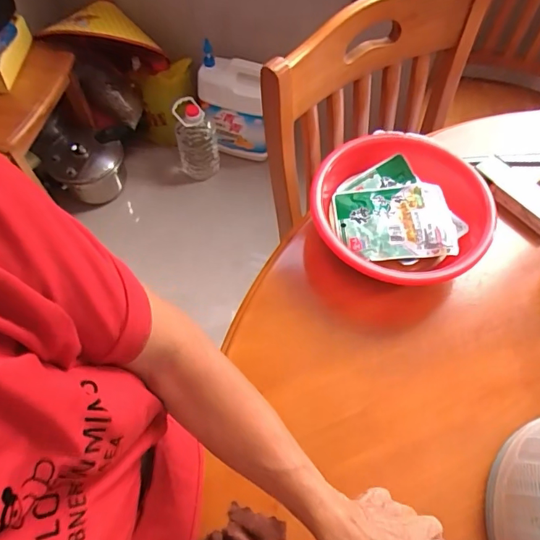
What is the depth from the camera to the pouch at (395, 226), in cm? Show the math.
Opposite edges: (334, 228), (451, 217)
Physical size parallel to the image plane ≈ 15.8 cm
Size in pixels = √((451 − 334)² + (228 − 217)²) = 118 px
Focal length ≈ 450 px
Depth = focal length × physical size ÷ size in pixels = 450 × 15.8 ÷ 118 = 60.3 cm
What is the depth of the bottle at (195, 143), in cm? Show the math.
Opposite edges: (189, 96), (204, 180)
Physical size parallel to the image plane ≈ 29.2 cm
Size in pixels = √((204 − 189)² + (180 − 96)²) = 85 px
Depth = focal length × physical size ÷ size in pixels = 450 × 29.2 ÷ 85 = 154.6 cm
